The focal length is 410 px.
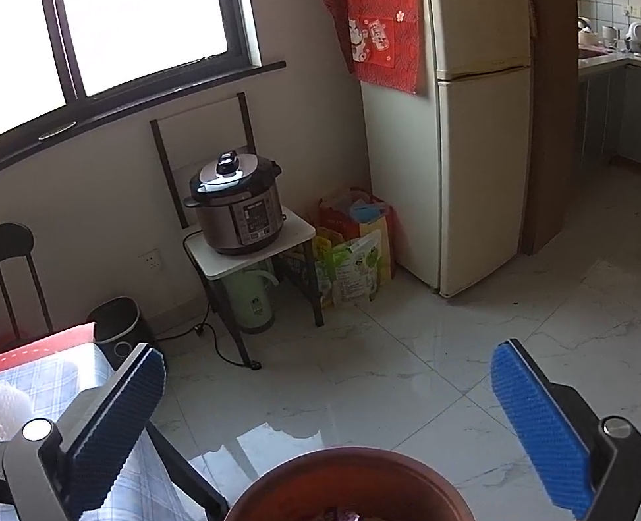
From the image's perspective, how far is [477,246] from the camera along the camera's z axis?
1492 millimetres

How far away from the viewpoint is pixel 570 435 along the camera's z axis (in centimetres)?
6.9

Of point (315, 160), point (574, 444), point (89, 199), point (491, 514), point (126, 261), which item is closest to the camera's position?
point (574, 444)

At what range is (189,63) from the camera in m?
1.371

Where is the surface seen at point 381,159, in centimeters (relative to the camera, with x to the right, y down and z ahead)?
(24.0, -39.4, 154.2)

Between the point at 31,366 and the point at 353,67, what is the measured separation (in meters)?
1.416

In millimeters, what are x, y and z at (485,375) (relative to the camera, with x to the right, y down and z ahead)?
(548, 395, 1249)

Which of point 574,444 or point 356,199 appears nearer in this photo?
point 574,444

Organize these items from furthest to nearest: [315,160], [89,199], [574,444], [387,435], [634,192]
1. [634,192]
2. [315,160]
3. [89,199]
4. [387,435]
5. [574,444]

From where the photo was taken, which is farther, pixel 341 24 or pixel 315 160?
pixel 315 160

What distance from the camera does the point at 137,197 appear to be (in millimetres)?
1355

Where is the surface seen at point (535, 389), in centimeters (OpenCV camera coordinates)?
(5.2, 3.3, 8.6)

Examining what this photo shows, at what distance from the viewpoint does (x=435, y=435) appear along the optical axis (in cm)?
110.9

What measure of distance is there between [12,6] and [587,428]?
1670 mm

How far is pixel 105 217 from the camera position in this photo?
4.330ft

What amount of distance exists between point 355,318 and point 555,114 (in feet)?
3.814

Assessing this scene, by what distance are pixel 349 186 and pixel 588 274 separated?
1173mm

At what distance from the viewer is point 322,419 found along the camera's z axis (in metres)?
1.224

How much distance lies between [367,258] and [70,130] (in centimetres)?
118.2

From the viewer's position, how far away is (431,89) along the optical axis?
113.6 cm

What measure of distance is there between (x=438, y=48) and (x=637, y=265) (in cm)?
140.4

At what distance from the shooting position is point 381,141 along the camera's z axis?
150.4 centimetres

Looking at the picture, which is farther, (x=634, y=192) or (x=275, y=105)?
(x=634, y=192)
